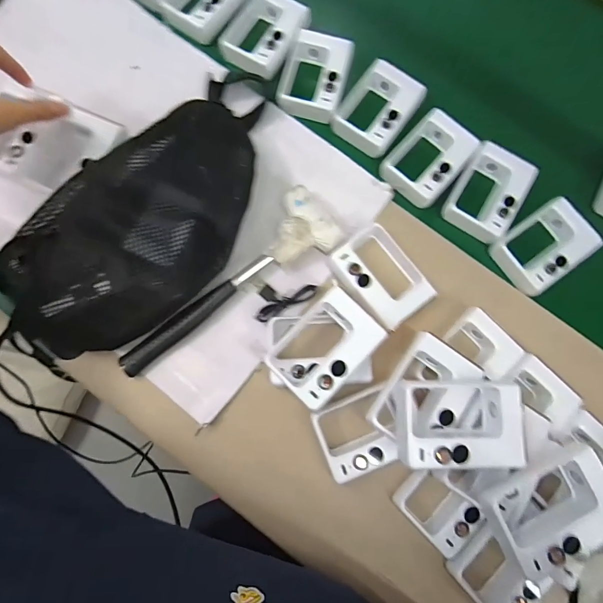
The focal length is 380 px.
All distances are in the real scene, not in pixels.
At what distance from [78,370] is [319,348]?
0.757 ft

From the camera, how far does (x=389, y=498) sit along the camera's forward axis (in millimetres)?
353

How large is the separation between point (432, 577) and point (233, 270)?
1.118ft

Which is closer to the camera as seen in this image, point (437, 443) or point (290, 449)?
point (437, 443)

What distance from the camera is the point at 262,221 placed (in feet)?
1.310

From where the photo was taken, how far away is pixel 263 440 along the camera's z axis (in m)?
0.353

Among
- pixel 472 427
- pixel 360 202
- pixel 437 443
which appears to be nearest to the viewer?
pixel 437 443

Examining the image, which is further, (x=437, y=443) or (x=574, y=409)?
(x=574, y=409)

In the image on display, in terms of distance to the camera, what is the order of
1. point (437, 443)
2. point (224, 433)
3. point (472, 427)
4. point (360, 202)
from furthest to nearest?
point (360, 202) → point (224, 433) → point (472, 427) → point (437, 443)

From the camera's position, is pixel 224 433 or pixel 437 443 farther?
pixel 224 433

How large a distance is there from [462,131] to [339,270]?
0.213 meters

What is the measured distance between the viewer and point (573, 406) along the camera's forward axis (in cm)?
35.7

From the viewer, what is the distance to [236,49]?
1.399ft

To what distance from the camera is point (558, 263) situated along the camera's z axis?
0.391 metres

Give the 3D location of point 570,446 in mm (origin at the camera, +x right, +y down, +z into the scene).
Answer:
(221, 119, 312)

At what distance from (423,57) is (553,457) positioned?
1.045 metres

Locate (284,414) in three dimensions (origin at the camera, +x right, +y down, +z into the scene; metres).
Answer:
(-0.016, 0.106, 0.358)

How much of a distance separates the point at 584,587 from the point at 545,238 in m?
0.335

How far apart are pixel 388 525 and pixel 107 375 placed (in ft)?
0.983

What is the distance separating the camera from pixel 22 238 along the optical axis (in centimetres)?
32.1

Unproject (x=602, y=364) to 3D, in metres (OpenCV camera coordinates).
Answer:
(0.304, 0.064, 0.384)

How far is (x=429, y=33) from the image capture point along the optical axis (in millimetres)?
972

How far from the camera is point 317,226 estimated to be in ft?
1.229
